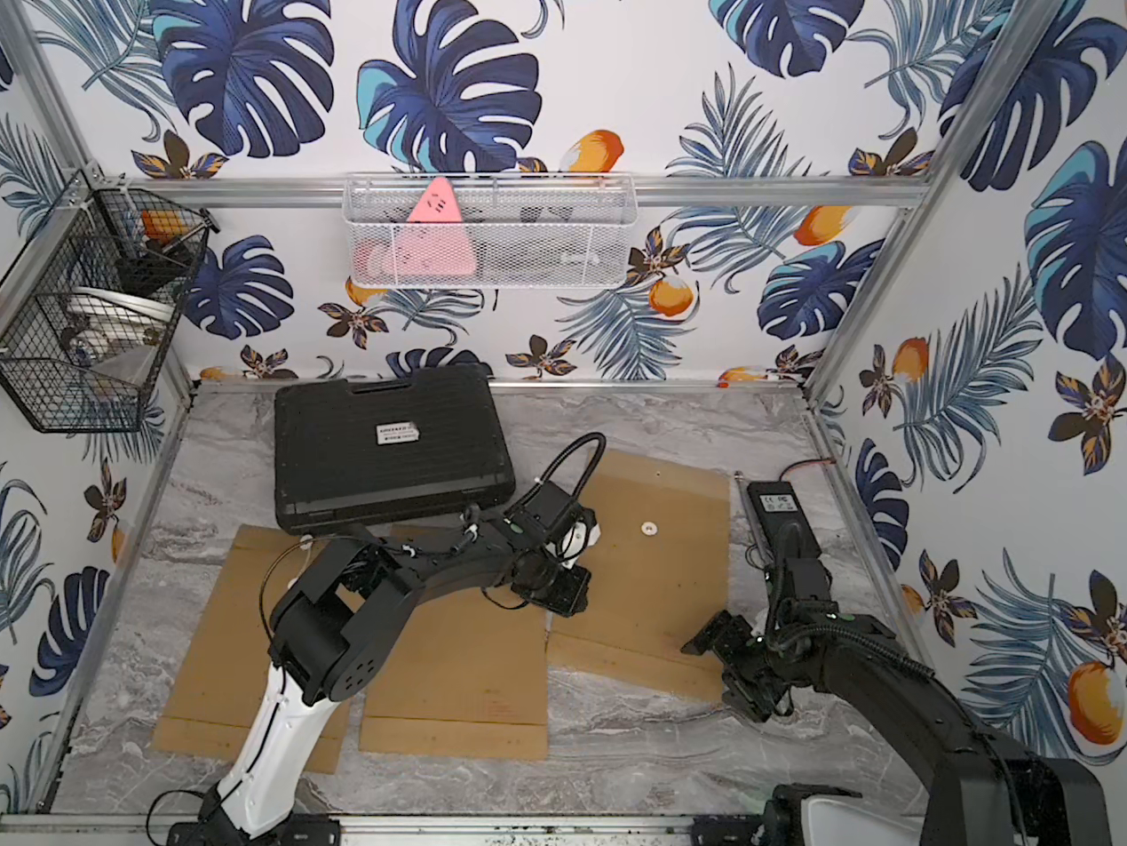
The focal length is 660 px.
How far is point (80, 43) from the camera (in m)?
0.814
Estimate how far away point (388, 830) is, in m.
0.786
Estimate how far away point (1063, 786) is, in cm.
42.7
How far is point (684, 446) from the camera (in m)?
1.156
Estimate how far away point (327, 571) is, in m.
0.576
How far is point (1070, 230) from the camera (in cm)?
74.4
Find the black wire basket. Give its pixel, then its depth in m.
(72, 333), 0.853 m
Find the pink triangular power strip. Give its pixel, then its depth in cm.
(433, 241), 93.1 cm
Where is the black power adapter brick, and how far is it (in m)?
(780, 506), 1.044 m
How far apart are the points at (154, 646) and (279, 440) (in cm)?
35.3
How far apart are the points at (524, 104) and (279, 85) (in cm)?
31.9
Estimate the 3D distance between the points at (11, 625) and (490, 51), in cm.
91.8
